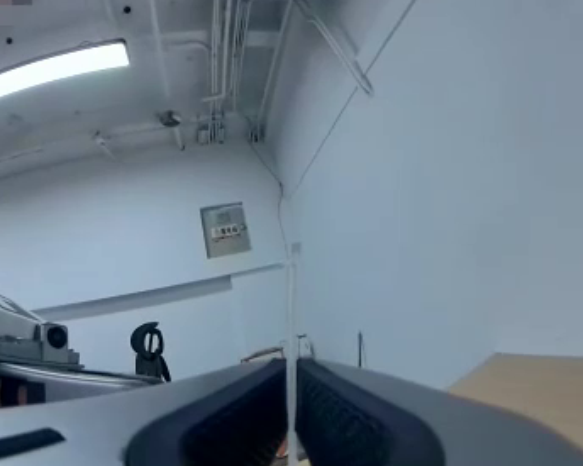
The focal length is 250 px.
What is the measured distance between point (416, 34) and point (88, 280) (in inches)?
118.61

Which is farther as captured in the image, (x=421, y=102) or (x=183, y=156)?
(x=183, y=156)

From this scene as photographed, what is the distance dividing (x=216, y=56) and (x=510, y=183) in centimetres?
209.9

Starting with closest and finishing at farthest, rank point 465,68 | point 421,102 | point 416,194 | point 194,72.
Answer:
point 465,68, point 421,102, point 416,194, point 194,72

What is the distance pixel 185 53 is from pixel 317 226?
184.9 centimetres

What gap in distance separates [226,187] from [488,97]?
2408 millimetres

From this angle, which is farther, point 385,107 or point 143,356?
point 385,107

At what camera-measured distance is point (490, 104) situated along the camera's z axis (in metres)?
0.63

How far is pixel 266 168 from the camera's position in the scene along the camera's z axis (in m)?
2.82

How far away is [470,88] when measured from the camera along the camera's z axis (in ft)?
2.23

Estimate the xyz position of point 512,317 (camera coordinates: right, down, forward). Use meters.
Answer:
(0.730, 0.275, 0.666)

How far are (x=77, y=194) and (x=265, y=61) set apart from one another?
91.22 inches

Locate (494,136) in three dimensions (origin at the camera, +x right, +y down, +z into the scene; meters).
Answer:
(0.626, -0.302, 0.649)

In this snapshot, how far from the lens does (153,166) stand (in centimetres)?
250.0

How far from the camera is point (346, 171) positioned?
150.7 cm

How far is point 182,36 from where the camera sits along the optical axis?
1593 millimetres

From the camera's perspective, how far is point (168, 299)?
89.97 inches

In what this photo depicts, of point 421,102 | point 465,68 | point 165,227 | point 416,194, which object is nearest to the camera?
point 465,68

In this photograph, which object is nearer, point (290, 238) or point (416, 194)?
point (416, 194)

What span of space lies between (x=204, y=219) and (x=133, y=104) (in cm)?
136.2

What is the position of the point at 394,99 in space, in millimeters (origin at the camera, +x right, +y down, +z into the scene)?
(452, -593, 1019)

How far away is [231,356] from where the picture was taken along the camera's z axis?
7.560 ft

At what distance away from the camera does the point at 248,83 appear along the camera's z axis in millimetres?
2251
